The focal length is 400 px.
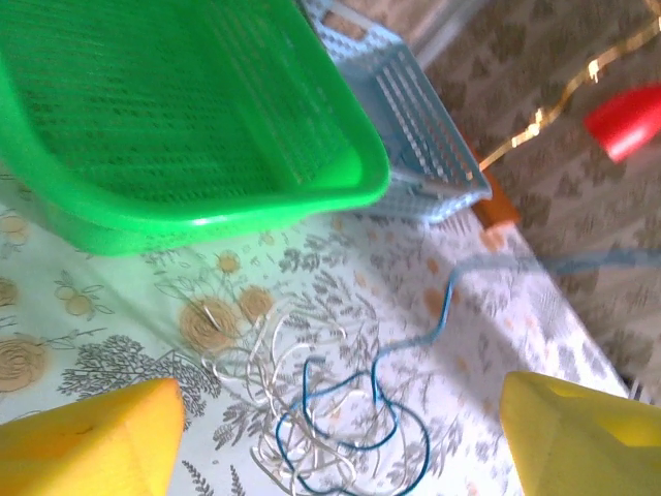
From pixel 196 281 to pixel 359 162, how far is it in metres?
0.161

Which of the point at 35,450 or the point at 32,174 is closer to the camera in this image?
the point at 35,450

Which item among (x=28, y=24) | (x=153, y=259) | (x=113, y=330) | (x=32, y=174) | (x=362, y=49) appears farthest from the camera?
(x=362, y=49)

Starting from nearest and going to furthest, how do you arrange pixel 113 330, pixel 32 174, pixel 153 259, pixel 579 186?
pixel 32 174 < pixel 113 330 < pixel 153 259 < pixel 579 186

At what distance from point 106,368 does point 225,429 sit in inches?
3.04

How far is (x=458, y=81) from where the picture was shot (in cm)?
80.7

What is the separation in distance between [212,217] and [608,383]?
66.3cm

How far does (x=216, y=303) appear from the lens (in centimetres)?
28.4

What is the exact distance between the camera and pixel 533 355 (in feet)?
1.674

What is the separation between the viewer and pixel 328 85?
0.358 meters

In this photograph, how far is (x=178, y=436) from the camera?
0.094m

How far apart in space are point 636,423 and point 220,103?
0.400 metres

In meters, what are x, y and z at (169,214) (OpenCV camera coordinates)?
(-0.075, -0.016, 0.183)

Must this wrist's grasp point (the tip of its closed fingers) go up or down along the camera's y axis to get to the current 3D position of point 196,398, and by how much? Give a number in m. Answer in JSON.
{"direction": "down", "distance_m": 0.056}

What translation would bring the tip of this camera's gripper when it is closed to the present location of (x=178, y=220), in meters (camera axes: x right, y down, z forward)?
(-0.073, -0.047, 0.091)

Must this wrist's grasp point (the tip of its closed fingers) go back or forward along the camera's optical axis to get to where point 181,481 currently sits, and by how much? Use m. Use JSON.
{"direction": "forward", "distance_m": 0.122}

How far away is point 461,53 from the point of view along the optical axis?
2.604 feet

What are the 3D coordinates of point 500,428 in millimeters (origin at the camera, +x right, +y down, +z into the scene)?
(166, 179, 397)

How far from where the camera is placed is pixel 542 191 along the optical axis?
2.391 ft

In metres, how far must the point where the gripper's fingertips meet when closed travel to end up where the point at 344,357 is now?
0.240

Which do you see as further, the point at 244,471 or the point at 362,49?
the point at 362,49

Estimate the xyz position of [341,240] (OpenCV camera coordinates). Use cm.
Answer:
(0.7, -0.8, 40.1)

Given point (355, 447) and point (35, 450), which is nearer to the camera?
point (35, 450)

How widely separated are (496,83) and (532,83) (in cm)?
6.6

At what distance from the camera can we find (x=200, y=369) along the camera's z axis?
253 millimetres

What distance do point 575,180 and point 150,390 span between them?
77.4cm

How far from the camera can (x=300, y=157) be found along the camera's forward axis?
1.244 ft
